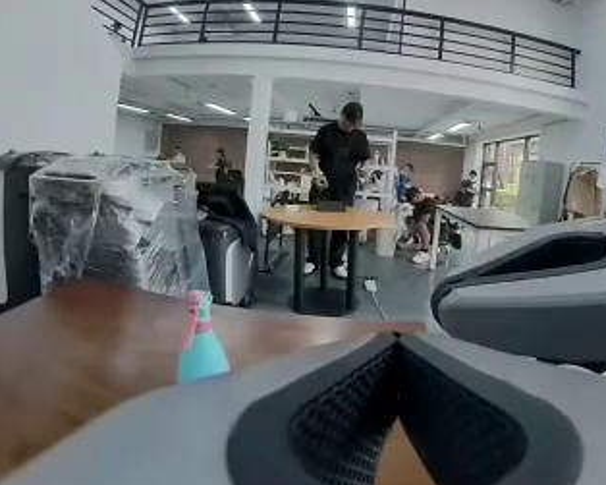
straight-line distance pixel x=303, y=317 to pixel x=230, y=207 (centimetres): 148
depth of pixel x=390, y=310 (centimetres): 230
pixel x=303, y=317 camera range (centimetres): 74
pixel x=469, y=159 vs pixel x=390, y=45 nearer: pixel x=390, y=45
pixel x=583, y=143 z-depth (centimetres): 298
